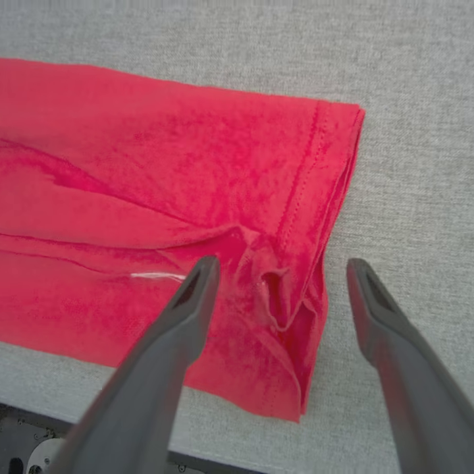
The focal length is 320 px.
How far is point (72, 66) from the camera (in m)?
0.15
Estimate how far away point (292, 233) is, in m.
0.13
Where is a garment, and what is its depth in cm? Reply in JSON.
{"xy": [52, 182], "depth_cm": 15.4}
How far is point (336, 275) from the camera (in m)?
0.14
